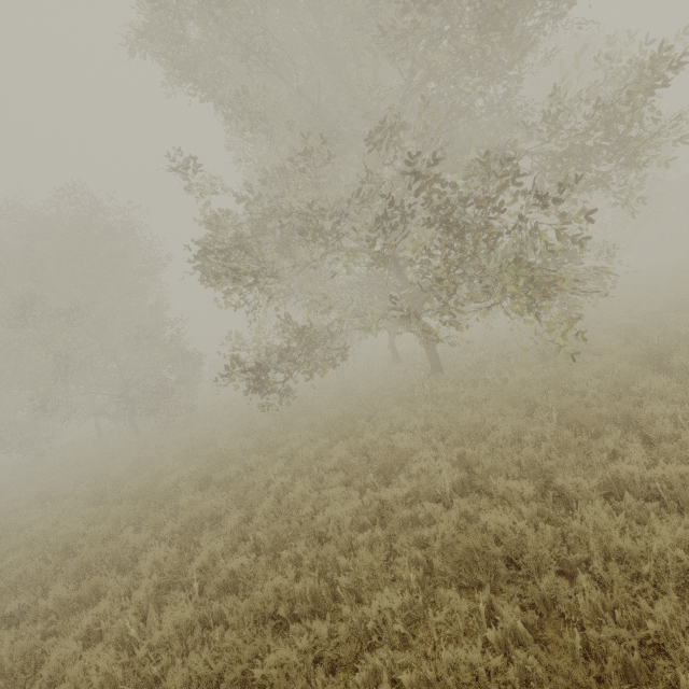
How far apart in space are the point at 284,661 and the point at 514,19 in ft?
37.2

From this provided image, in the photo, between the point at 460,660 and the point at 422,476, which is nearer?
the point at 460,660

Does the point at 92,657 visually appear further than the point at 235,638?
Yes

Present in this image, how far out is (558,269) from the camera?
9.63 meters

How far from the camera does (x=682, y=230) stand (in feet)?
98.7

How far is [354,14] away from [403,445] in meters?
12.9

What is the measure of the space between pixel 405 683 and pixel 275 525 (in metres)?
3.13

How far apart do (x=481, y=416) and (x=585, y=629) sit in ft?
17.0

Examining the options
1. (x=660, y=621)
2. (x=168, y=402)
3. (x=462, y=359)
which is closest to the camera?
(x=660, y=621)

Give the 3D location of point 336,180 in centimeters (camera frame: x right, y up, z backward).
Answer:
(-30, 604, -1266)

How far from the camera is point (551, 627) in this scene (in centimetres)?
330

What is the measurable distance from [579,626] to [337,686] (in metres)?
2.30

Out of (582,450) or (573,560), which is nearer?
(573,560)

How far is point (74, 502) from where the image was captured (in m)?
11.2

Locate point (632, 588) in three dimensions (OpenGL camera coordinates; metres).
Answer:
(2.60, -2.20, -3.11)

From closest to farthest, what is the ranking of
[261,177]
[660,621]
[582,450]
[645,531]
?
[660,621]
[645,531]
[582,450]
[261,177]

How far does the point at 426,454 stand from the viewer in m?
6.70

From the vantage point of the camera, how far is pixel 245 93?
8742 millimetres

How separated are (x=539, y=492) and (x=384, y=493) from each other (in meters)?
2.36

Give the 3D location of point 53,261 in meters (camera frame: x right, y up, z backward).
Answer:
(-16.62, 4.76, -19.66)

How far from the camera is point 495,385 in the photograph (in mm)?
10141

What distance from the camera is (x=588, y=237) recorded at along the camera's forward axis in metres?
6.03

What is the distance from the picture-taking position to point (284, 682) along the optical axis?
3.27 metres
